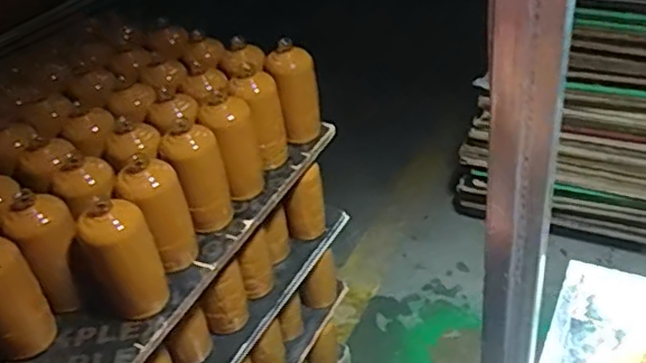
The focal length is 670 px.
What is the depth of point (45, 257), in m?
0.86
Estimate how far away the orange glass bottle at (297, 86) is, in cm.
118.3
